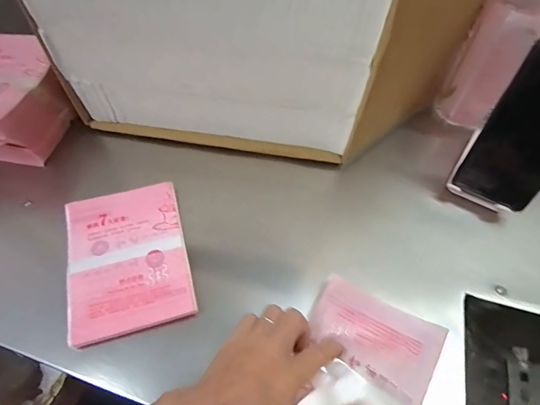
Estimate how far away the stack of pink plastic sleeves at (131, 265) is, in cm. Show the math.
Edges: (102, 195), (130, 333)
Actual span ≈ 15.1 cm
Span in pixels = √((130 − 102)² + (333 − 195)²) = 141 px
Focal length ≈ 360 px
Depth = focal length × actual span / span in pixels = 360 × 15.1 / 141 = 38.6 cm
